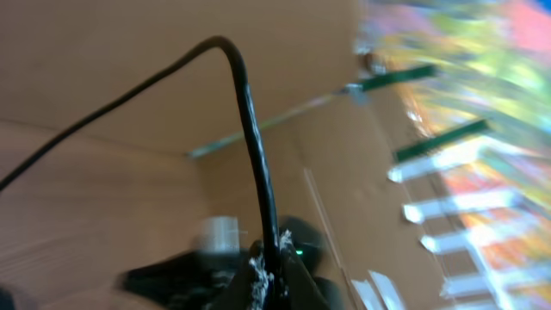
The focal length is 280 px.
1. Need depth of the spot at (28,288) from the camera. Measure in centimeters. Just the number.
50.3
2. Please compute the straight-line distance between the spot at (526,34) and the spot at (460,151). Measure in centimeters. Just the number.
42.0
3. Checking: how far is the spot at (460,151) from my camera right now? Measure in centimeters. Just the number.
86.2
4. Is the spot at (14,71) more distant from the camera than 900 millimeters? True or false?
False
